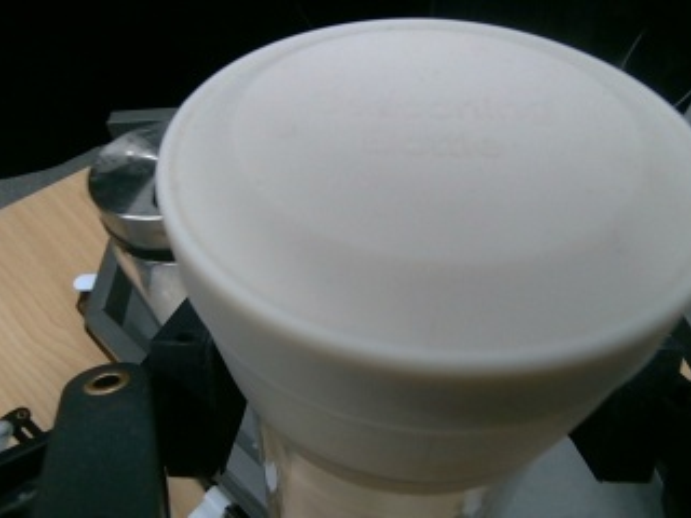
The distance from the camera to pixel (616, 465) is 8 cm.
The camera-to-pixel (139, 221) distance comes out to 14 cm.
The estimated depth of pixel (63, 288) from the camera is 41 cm.
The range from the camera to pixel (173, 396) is 8 cm.
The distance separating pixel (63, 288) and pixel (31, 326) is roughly 4 cm.
